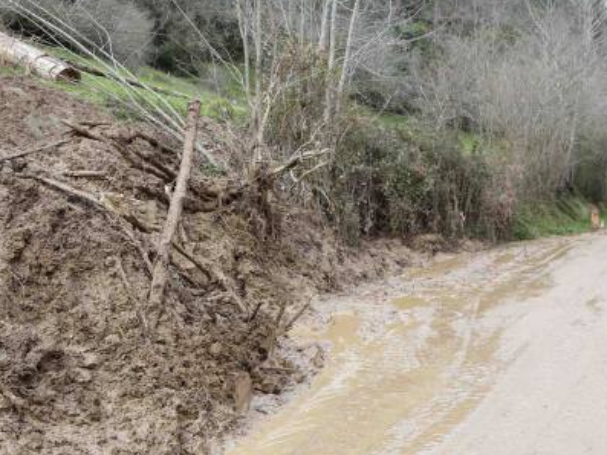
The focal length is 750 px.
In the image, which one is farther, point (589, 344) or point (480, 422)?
point (589, 344)

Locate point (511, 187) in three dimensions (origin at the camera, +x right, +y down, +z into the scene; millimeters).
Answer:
(4713, -930, 17950)

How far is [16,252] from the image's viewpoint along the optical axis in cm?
501

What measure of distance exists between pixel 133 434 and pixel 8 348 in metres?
0.93

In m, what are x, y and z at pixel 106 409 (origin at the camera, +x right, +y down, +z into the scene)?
(-1.22, 1.13, 4.52)

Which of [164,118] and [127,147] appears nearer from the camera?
[127,147]

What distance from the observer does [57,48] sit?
12.1m

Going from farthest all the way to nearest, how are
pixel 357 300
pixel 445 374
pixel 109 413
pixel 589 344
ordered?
pixel 357 300 > pixel 589 344 > pixel 445 374 > pixel 109 413

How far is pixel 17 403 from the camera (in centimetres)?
409

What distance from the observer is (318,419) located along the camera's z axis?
17.8ft

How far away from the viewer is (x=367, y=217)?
41.6 ft

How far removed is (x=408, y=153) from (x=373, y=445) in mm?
9580

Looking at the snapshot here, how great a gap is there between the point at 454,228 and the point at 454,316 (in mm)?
6586

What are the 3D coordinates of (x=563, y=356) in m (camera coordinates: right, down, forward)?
(2.38, 1.20, 7.28)

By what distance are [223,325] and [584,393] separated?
2.90 meters

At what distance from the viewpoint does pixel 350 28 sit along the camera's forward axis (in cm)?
1223

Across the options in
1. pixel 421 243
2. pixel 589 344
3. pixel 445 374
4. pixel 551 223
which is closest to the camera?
pixel 445 374

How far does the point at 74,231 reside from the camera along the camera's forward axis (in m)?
5.51

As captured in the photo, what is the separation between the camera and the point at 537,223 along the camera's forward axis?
21075 mm

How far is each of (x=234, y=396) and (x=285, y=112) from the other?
241 inches

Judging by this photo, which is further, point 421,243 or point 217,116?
point 421,243

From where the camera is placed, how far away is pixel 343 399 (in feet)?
19.2

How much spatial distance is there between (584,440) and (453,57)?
721 inches
